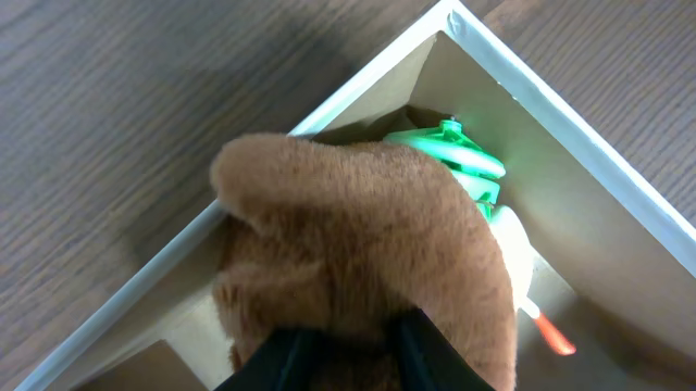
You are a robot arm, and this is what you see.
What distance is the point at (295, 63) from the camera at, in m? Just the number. 0.195
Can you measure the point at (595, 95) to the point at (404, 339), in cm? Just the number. 18.8
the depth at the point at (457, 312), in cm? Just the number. 8.6
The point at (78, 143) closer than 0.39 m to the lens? Yep
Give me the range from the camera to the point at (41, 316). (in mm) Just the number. 189
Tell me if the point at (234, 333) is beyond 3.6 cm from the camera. Yep
